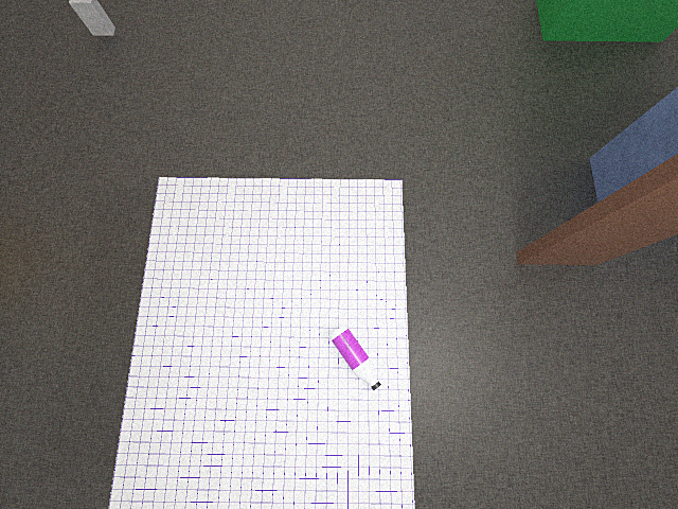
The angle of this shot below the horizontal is 74 degrees.
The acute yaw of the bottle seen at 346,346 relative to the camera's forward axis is 36 degrees.
